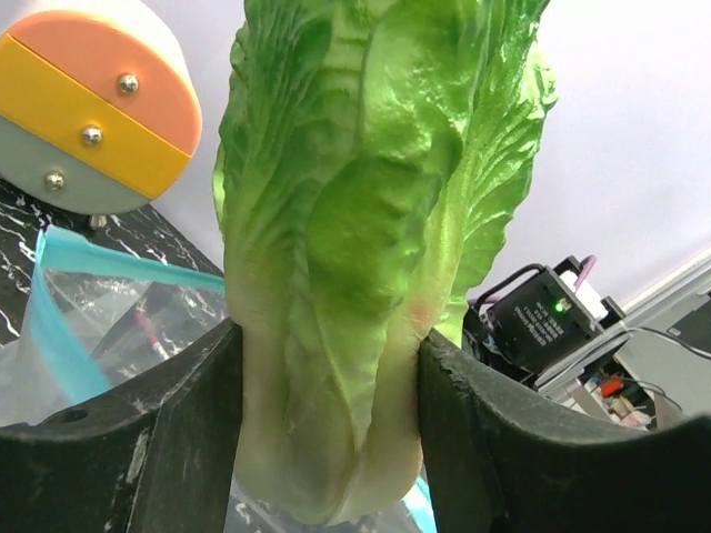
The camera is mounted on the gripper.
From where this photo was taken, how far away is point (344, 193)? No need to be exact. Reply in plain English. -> The estimated depth of point (344, 193) from the camera is 10 cm.
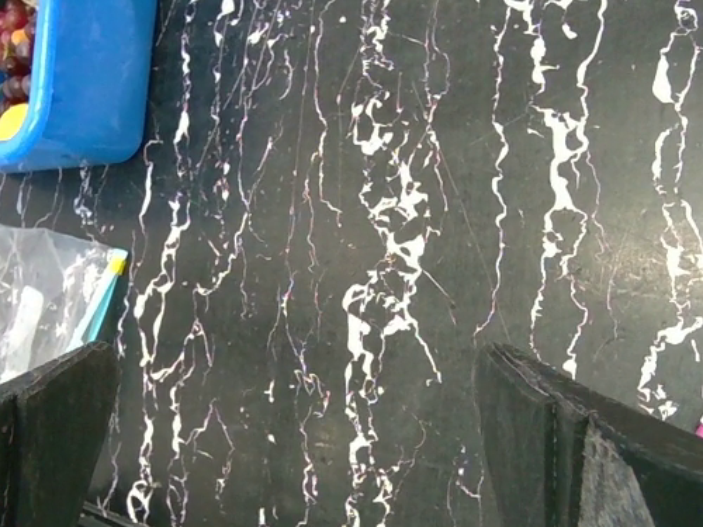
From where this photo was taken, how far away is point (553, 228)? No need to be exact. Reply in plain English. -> The estimated depth of point (553, 228) from the camera is 37 cm.
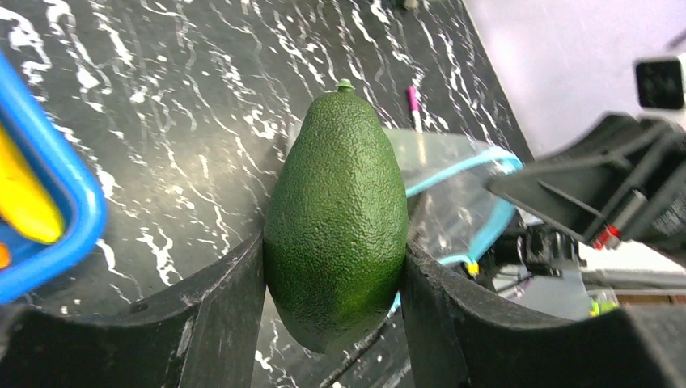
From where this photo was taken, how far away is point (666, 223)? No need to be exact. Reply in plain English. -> The estimated depth of point (666, 223) from the camera is 26 cm.
